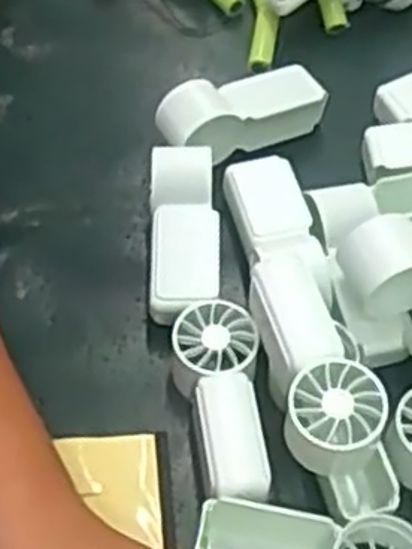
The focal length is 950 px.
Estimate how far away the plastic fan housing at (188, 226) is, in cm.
47.6
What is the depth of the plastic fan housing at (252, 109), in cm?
52.2
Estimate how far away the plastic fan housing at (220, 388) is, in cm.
42.7
